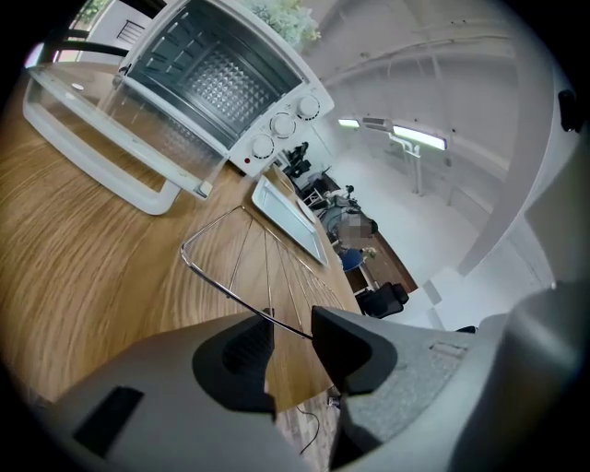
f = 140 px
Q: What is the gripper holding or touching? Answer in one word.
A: Rack
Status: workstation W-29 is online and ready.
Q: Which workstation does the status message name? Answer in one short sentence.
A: The status message names workstation W-29.
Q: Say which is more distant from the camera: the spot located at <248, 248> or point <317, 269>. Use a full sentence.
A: Of the spot located at <248, 248> and point <317, 269>, the more distant from the viewpoint is point <317, 269>.
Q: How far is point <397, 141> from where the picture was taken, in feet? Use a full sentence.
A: Point <397, 141> sits 6.7 feet from the camera.
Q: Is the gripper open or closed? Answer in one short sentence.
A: The gripper's jaws are slightly apart, so it is partly open.
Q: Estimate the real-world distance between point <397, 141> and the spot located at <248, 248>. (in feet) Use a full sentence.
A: The distance separating point <397, 141> and the spot located at <248, 248> is roughly 11.2 feet.
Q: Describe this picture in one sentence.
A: A gripper is at a wire rack over a wooden table, with an open white toaster oven and a tray nearby and a white-walled room in the background.
